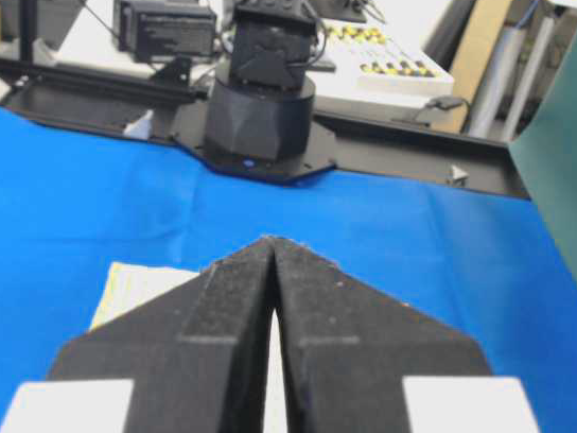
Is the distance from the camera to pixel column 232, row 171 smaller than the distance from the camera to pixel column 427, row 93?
Yes
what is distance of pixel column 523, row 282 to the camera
About 62.8 cm.
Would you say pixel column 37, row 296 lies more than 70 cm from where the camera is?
No
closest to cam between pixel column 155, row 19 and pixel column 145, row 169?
I'd say pixel column 145, row 169.
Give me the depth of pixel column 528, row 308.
About 59.6 cm.
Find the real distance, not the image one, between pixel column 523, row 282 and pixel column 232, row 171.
I get 29.1 cm.
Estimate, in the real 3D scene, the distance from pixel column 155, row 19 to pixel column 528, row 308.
Estimated: 63.0 cm.
